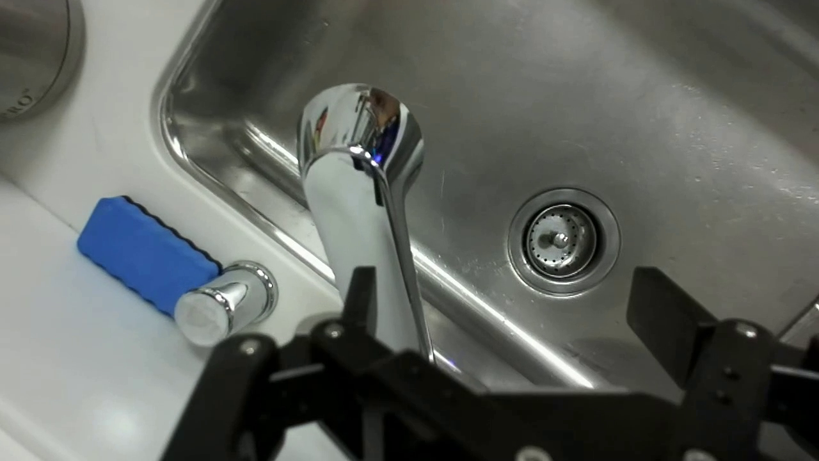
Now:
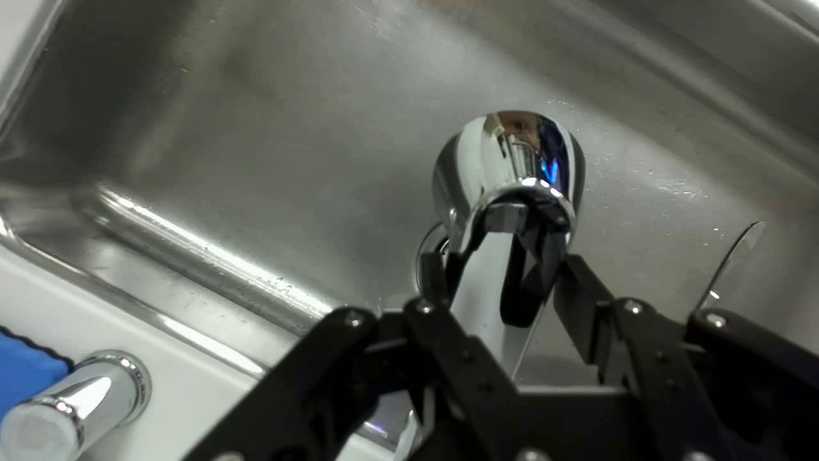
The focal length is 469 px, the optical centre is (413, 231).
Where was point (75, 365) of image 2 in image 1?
[223, 268]
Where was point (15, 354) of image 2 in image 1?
[181, 251]
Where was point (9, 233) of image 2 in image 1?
[184, 155]
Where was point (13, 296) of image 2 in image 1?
[183, 205]
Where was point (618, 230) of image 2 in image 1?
[724, 226]
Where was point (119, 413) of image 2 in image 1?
[254, 313]
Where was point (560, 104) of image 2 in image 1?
[686, 89]
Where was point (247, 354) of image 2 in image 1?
hidden
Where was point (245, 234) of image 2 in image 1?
hidden
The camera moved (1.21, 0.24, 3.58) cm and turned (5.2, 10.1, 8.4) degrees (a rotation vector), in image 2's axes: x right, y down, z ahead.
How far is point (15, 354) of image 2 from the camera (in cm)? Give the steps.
In image 1: (181, 251)
Lens distortion: small
Corrected for the turn = (181, 251) rotated by (-5.2, -10.1, -8.4) degrees = (73, 343)
Parallax in x = 73 - 15 = 58 px
Pixels from centre = 73 - 413 = -340 px
Depth = (focal length × move right - pixels from centre × move ahead) / parallax = (469 × 1.21 - (-340) × 3.58) / 58 = (567.49 - (-1217.2)) / 58 = 1784.69 / 58 = 30.8 cm
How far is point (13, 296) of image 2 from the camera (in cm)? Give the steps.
In image 1: (183, 205)
Lens distortion: small
Corrected for the turn = (183, 205) rotated by (-5.2, -10.1, -8.4) degrees = (71, 291)
Parallax in x = 71 - 13 = 58 px
Pixels from centre = 71 - 413 = -342 px
Depth = (focal length × move right - pixels from centre × move ahead) / parallax = (469 × 1.21 - (-342) × 3.58) / 58 = (567.49 - (-1224.36)) / 58 = 1791.85 / 58 = 30.9 cm
